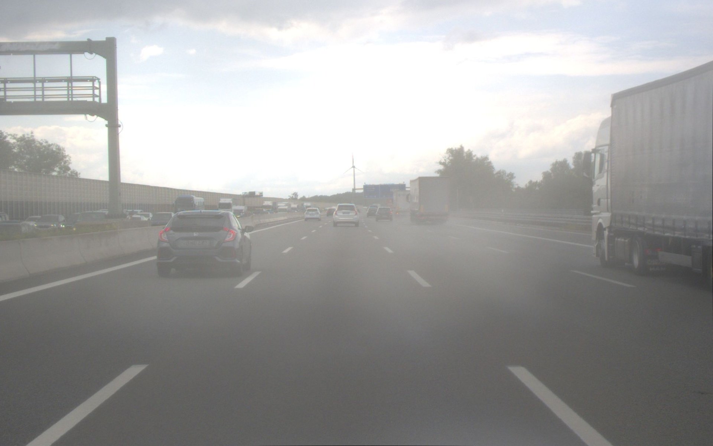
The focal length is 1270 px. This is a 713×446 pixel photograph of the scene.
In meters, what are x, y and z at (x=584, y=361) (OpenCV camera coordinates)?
(2.24, 1.38, 12.37)

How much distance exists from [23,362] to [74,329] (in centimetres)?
320

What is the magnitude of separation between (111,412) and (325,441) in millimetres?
2003

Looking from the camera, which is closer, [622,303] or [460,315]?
[460,315]

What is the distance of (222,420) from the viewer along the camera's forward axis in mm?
8947

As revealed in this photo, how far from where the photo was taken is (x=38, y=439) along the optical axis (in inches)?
327

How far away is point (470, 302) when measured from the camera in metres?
19.5

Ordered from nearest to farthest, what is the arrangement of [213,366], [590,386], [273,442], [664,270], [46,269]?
[273,442], [590,386], [213,366], [664,270], [46,269]

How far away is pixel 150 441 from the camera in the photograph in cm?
811

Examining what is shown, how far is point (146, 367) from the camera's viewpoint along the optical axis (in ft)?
39.1

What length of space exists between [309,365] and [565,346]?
3.39m

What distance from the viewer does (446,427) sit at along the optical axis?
871 centimetres

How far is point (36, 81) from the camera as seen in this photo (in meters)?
50.4

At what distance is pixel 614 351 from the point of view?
519 inches

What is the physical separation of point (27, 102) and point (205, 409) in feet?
141

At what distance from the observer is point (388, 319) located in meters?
16.7

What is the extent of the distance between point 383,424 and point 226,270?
54.0ft

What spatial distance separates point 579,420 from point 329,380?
265 cm

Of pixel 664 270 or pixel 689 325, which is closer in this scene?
pixel 689 325

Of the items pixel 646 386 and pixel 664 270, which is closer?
pixel 646 386

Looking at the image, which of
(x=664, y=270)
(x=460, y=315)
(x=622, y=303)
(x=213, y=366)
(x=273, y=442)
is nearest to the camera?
(x=273, y=442)

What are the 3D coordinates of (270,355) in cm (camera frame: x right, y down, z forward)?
(-85, 137, 1288)

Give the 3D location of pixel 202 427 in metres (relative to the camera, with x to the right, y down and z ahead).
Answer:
(-1.04, 1.42, 8.70)
